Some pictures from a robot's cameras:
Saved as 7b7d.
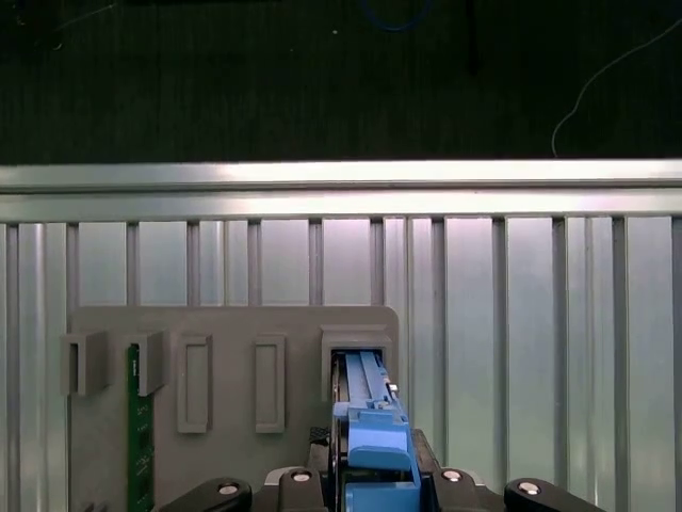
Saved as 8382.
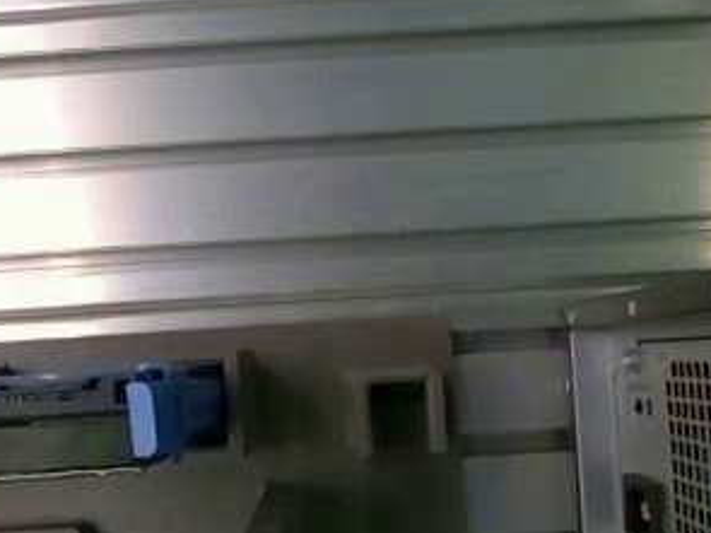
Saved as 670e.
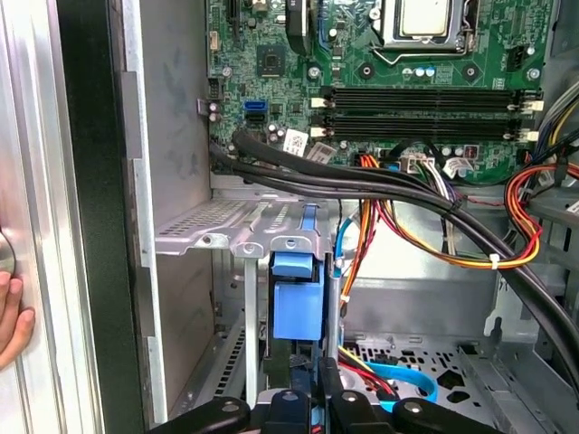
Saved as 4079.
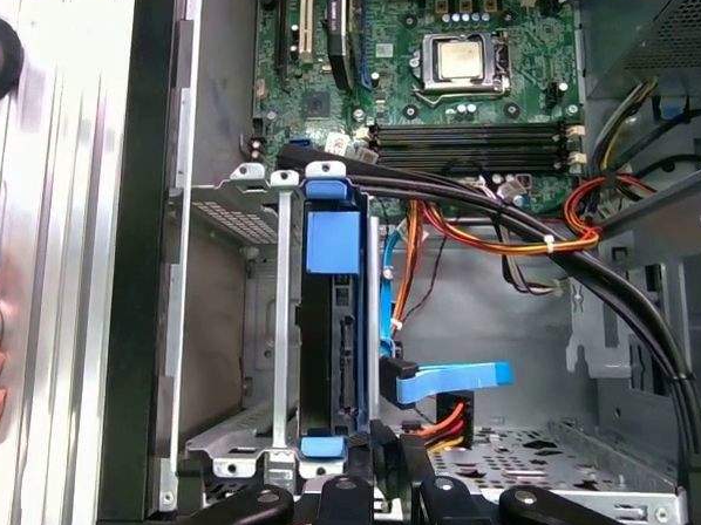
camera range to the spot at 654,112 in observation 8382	382 mm.
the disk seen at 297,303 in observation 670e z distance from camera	158 mm.
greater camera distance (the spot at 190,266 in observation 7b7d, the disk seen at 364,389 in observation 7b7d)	The spot at 190,266 in observation 7b7d.
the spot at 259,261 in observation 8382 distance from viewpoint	372 mm.
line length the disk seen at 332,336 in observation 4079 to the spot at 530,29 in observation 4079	301 mm.
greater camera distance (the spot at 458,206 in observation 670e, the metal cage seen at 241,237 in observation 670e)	The spot at 458,206 in observation 670e.
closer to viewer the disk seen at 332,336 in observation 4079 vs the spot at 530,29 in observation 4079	The disk seen at 332,336 in observation 4079.
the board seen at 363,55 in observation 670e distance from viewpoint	263 mm.
